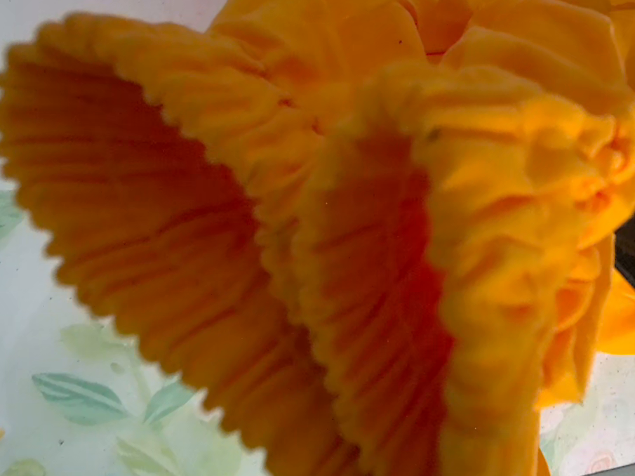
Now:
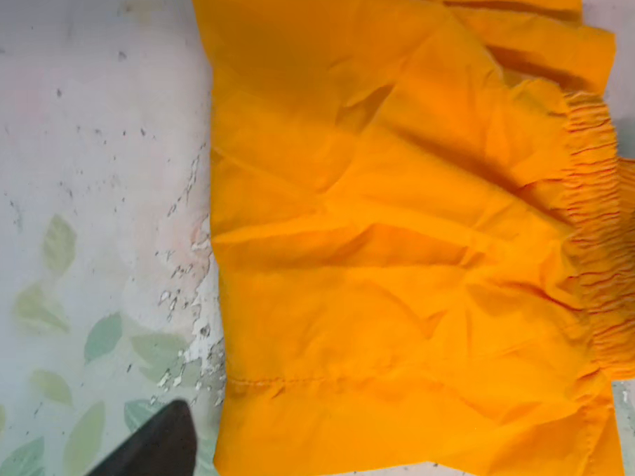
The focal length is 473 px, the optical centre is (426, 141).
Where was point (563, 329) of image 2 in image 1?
out of view
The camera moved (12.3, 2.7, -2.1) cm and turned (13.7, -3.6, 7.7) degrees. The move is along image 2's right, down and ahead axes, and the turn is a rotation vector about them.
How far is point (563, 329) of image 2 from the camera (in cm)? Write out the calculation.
Match in image 1: out of view, so can't triangulate
Depth by eye ≈ 28.6 cm
